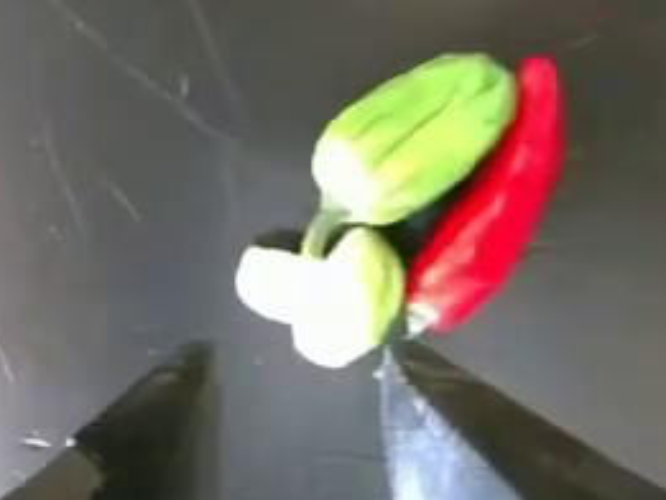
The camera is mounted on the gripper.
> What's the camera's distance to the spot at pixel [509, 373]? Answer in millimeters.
177 millimeters
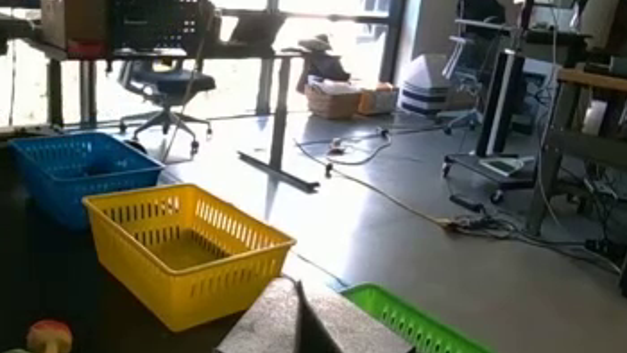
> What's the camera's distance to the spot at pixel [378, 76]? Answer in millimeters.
5279 millimeters
